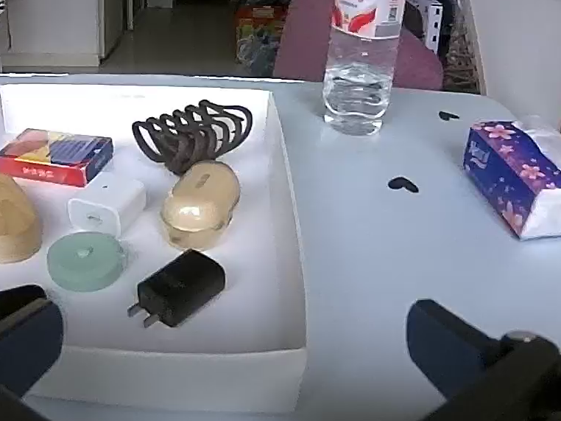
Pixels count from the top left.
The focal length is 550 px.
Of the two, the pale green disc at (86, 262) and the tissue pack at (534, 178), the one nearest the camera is the pale green disc.
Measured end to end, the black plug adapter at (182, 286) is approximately 2 inches.
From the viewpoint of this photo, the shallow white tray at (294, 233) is 12 inches away.
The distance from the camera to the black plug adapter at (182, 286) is 12 inches.
